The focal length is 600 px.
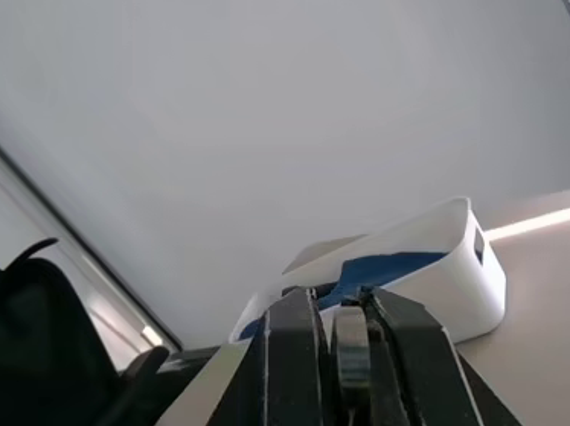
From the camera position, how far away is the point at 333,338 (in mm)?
81

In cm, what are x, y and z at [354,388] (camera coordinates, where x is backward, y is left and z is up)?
(-6.9, -0.8, -2.0)

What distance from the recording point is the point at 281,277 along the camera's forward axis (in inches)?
25.74

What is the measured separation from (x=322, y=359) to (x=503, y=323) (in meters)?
0.457

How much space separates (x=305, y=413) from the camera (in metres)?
0.064

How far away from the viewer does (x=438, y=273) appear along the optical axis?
46.4cm

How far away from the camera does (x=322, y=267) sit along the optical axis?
618 millimetres

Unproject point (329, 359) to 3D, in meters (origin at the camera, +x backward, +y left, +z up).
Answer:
(-0.076, -0.006, -0.019)

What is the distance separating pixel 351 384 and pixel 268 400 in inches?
0.40

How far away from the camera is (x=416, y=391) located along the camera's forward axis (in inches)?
2.59

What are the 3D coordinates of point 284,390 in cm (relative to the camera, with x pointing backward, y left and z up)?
(-6.7, 0.0, -2.0)

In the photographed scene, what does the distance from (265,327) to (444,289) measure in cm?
41.5

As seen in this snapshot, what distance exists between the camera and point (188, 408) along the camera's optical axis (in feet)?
2.456

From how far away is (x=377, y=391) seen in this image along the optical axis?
0.068 meters

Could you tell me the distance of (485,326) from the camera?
482 mm
